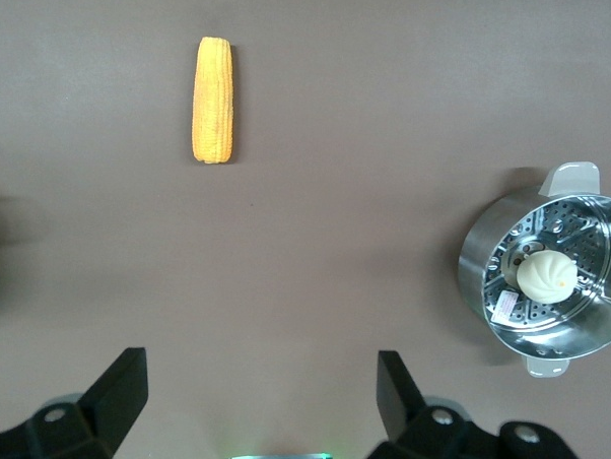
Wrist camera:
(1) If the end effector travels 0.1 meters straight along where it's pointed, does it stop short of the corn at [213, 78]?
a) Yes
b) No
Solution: a)
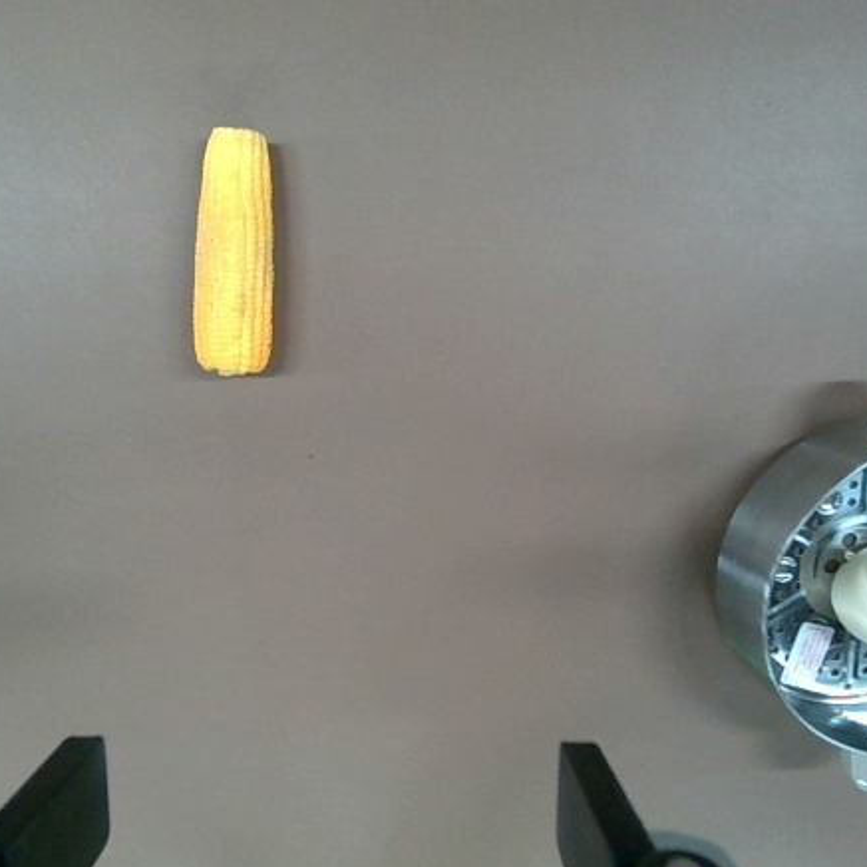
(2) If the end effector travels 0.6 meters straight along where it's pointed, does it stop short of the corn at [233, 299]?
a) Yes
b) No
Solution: b)
